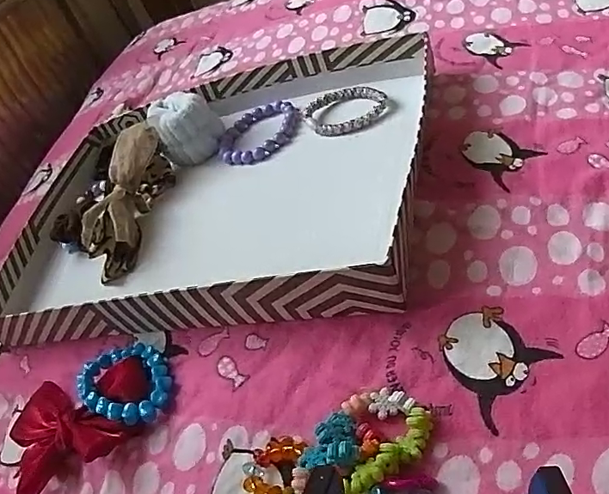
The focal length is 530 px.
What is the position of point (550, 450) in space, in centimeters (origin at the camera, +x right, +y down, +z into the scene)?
(9.2, 7.6, 17.3)

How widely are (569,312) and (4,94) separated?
30.43 inches

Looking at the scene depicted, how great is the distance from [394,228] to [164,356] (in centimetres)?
15.0

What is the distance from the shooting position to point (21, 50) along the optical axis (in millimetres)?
685

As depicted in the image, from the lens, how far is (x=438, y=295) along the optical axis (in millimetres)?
244

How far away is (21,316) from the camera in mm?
321

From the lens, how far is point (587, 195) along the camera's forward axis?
0.825 ft

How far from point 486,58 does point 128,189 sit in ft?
0.929

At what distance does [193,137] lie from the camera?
0.395 m

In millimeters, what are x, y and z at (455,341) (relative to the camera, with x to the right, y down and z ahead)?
(66, 41, 223)

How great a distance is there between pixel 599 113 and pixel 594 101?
16 millimetres

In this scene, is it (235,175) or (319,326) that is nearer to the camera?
(319,326)

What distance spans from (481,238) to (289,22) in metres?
0.372

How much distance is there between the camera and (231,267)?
31.4cm

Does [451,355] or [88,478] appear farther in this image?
[88,478]

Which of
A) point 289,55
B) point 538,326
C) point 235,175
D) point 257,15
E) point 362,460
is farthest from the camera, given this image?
point 257,15

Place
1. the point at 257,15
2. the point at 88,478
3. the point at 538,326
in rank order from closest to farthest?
1. the point at 538,326
2. the point at 88,478
3. the point at 257,15

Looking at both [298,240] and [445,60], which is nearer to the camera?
[298,240]

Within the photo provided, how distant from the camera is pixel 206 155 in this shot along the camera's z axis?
0.407 metres

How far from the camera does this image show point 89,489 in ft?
0.824

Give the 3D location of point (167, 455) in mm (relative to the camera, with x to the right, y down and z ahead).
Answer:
(-72, 99, 244)

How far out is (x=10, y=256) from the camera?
39.2 cm

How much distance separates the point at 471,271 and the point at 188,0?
93.6cm
